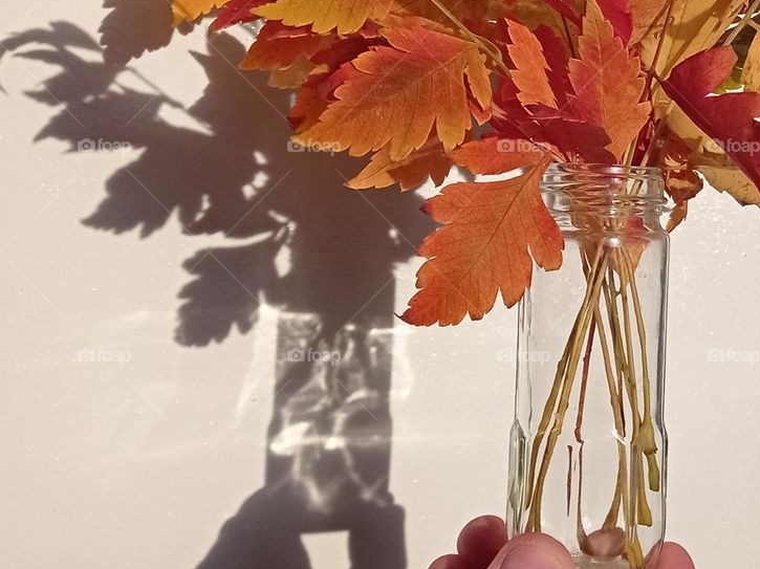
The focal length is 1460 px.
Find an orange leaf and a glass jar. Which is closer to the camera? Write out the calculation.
Orange leaf: pixel (406, 94), depth: about 43.7 cm
Glass jar: pixel (598, 377), depth: about 48.1 cm
Compare the depths: 43.7 < 48.1
Answer: orange leaf
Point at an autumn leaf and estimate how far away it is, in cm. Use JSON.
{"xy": [483, 247], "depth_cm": 43.1}
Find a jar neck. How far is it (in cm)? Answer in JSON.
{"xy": [604, 196], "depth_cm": 46.7}
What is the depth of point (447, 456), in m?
0.623
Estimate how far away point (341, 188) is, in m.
0.620
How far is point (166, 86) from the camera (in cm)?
62.1
